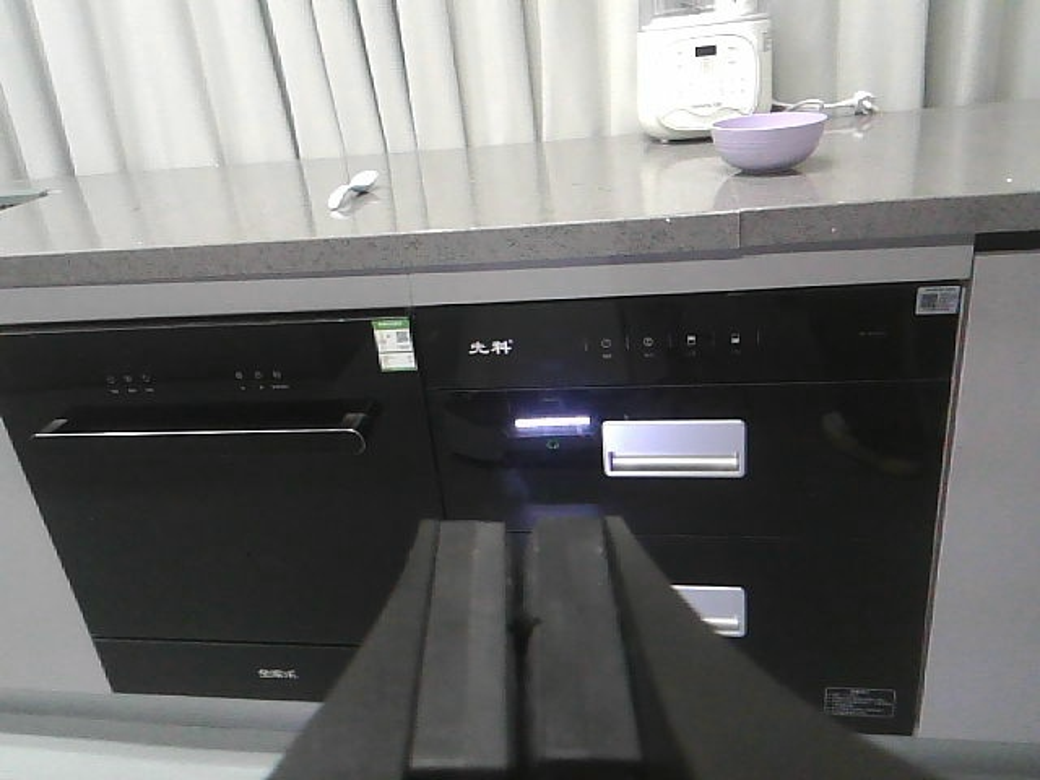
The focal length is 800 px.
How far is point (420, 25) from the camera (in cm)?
139.9
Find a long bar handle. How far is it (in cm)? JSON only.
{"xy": [212, 433], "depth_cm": 100.1}
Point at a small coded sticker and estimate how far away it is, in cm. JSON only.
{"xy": [940, 298], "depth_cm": 83.1}
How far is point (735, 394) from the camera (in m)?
0.910
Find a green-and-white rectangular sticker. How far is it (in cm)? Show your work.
Location: (394, 345)
Edge pixels: (390, 318), (398, 371)
Span in pixels = sqrt((398 - 390)^2 + (371 - 318)^2) = 54 px
Actual span: about 6.6 cm
Depth = focal length * actual span / span in pixels = 800 * 6.6 / 54 = 97.8 cm
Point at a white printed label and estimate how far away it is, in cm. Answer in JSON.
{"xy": [858, 704], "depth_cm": 105.5}
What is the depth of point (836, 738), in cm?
6.8
